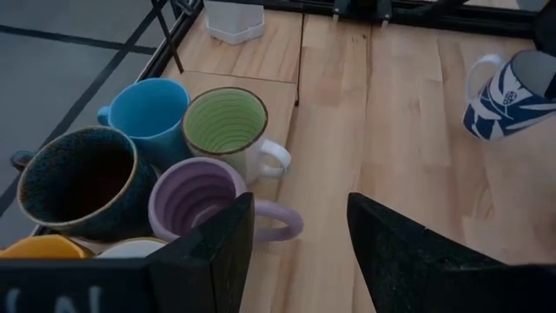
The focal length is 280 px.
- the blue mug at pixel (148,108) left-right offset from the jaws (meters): left by 0.170
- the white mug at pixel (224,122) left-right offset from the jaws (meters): left by 0.074
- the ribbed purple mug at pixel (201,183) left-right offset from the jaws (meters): left by 0.088
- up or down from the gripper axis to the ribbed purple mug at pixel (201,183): down
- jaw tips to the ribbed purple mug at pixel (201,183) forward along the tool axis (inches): 6.2
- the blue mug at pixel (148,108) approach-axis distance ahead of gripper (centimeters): 24.2
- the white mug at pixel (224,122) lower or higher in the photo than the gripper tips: higher
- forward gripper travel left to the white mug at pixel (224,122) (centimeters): 22.0
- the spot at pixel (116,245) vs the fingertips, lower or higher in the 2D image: lower
